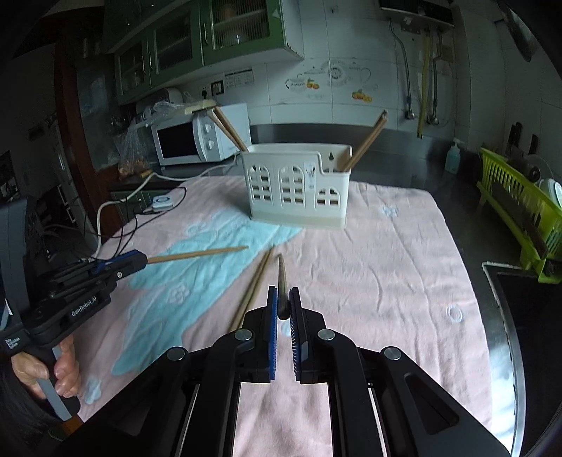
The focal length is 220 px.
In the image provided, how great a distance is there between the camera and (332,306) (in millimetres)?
257

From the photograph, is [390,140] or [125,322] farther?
[390,140]

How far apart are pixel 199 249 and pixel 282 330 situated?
8.79 inches

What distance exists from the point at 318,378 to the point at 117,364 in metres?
0.288

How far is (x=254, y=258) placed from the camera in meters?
0.346

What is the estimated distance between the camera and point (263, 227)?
416 mm

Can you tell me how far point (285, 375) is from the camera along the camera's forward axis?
193mm

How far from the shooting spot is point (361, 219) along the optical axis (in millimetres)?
412

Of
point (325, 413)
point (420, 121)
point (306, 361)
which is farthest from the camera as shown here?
point (420, 121)

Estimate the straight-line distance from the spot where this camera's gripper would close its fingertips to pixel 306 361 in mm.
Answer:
61

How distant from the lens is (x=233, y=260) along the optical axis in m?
0.347

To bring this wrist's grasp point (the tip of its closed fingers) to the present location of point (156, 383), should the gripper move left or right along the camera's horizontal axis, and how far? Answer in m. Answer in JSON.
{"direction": "left", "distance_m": 0.043}

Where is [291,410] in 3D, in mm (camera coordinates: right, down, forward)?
(11, 164, 161)

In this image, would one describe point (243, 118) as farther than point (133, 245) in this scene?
Yes

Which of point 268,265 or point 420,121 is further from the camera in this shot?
point 420,121

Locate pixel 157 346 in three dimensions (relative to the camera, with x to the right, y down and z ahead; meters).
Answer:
(-0.158, 0.139, 0.222)

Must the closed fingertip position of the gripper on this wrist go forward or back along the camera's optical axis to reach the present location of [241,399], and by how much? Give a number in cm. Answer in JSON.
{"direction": "forward", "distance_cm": 4.3}

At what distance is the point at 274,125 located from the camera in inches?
41.29

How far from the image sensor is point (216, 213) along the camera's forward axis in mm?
484

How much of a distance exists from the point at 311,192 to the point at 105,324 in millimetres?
415

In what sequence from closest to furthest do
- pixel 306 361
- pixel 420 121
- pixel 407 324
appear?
pixel 306 361 → pixel 407 324 → pixel 420 121

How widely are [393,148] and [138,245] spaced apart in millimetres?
1114

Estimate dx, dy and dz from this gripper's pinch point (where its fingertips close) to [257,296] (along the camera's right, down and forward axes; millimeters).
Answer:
(-32, 41, 153)

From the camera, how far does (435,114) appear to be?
713 mm

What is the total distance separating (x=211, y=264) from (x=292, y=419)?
0.262 metres

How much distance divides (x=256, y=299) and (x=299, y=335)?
20.5cm

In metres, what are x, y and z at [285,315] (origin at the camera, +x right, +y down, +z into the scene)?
(0.003, 0.043, 0.118)
